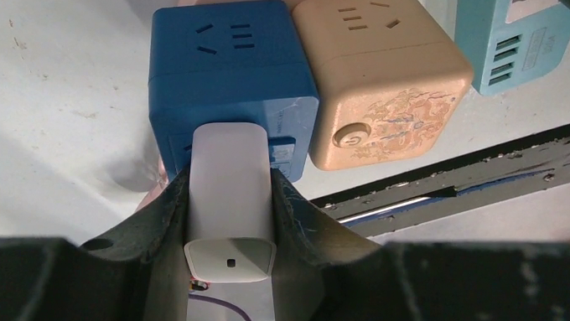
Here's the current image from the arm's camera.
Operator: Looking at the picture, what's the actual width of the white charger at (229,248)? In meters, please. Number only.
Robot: 0.025
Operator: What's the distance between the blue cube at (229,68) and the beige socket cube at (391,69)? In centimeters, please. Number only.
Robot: 5.6
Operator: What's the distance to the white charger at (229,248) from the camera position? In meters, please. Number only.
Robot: 0.109
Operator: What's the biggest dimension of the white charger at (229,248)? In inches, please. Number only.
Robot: 2.1
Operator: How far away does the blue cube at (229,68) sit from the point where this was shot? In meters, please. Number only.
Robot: 0.125
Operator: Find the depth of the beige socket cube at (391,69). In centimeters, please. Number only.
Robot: 12.4
